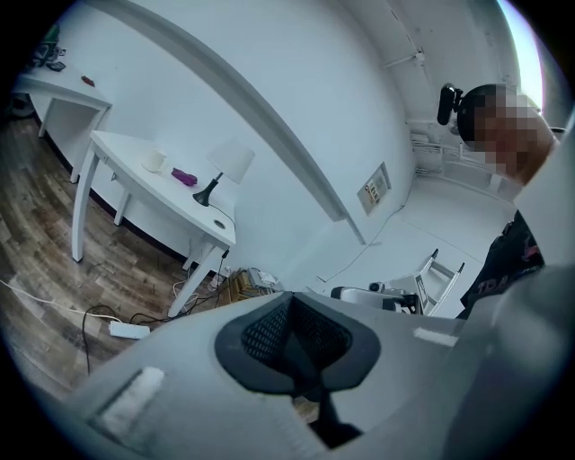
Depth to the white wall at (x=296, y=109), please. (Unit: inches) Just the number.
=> 30.9
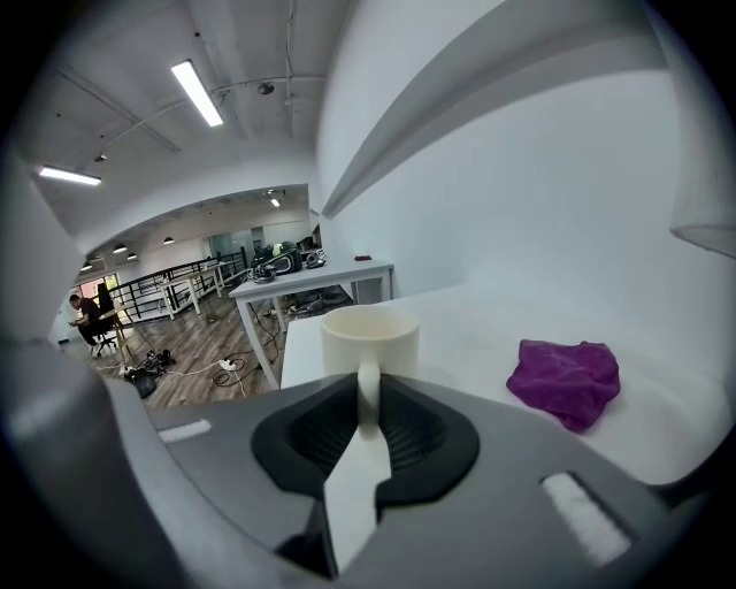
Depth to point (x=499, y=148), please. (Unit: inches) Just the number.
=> 12.9
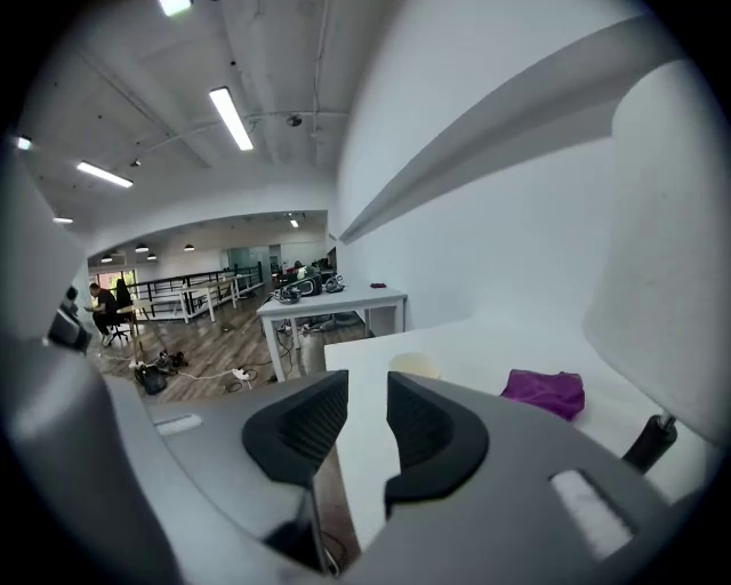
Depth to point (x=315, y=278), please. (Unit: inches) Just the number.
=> 51.9
